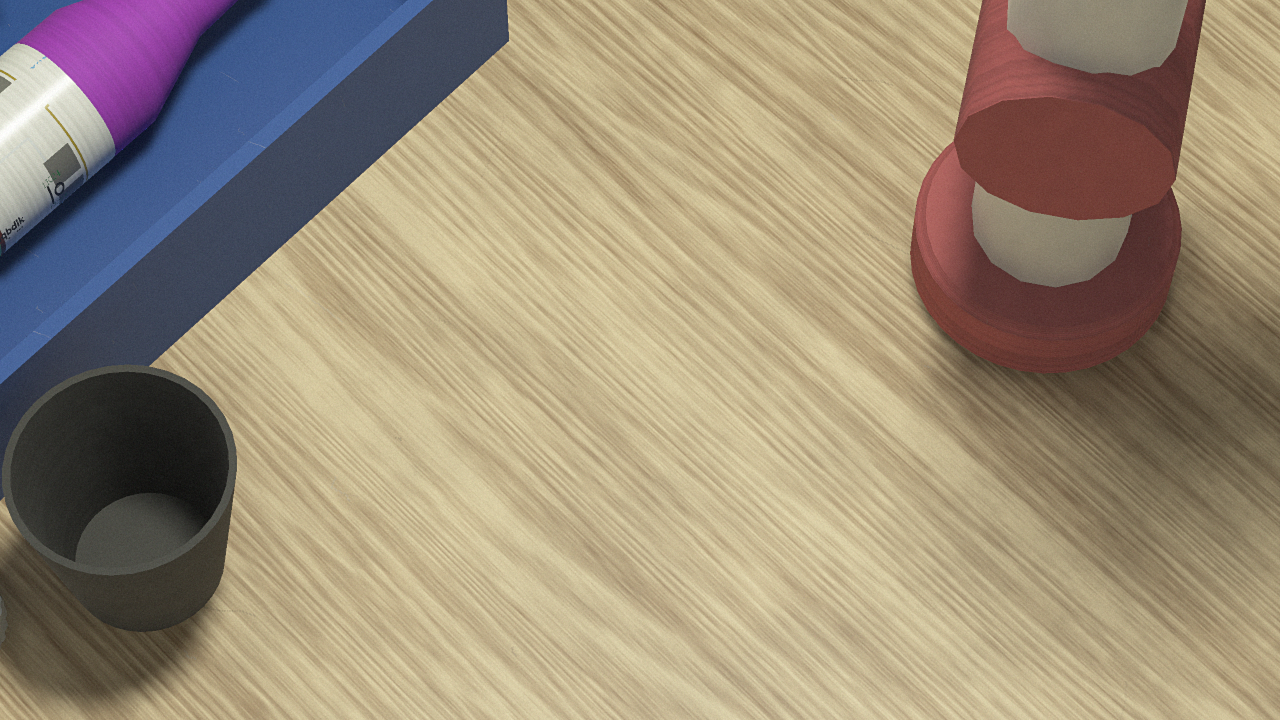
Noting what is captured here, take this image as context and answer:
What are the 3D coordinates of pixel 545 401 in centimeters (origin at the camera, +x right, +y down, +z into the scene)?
(-3.8, 1.7, 136.2)

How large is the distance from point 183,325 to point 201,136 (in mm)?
91

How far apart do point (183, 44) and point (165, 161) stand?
0.050m

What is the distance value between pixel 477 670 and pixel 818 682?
130 mm

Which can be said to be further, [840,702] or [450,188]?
[450,188]

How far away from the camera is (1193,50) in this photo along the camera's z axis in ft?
4.109

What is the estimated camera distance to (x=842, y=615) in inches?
51.90

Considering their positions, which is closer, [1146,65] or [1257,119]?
[1146,65]

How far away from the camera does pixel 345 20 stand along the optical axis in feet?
4.735

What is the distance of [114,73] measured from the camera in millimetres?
1367

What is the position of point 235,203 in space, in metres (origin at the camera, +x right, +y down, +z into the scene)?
(-0.158, -0.061, 1.338)

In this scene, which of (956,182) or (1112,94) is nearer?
(1112,94)

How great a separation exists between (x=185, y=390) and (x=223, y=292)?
11.2 centimetres

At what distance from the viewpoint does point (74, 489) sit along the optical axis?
4.307 ft

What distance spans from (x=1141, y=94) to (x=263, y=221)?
1.196 ft

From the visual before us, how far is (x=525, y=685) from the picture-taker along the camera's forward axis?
4.280 ft

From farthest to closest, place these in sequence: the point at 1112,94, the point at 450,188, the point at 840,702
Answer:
the point at 450,188 → the point at 840,702 → the point at 1112,94

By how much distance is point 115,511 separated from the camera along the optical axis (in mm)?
1334

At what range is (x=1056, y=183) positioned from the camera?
1255 millimetres

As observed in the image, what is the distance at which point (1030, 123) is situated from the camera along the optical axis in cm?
122.4

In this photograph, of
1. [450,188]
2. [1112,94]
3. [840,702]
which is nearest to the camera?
[1112,94]

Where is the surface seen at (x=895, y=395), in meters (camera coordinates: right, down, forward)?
(0.102, 0.014, 1.363)
